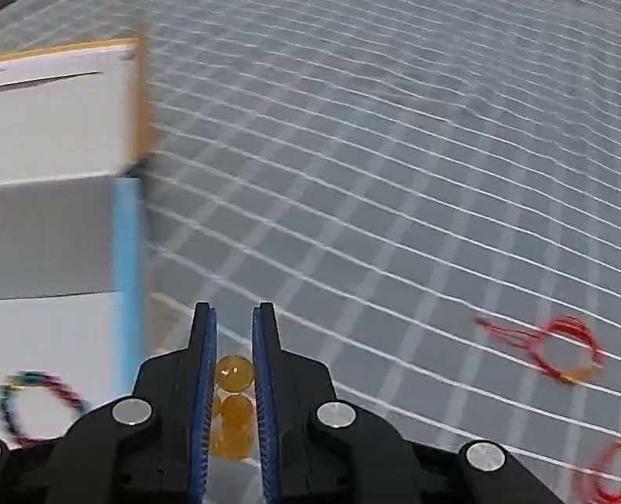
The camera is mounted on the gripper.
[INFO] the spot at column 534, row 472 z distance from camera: 0.29 m
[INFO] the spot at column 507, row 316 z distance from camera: 0.38 m
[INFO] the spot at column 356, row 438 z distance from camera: 0.08 m
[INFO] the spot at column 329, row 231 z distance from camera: 0.42 m
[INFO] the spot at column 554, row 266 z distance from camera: 0.42 m
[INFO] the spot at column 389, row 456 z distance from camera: 0.07 m
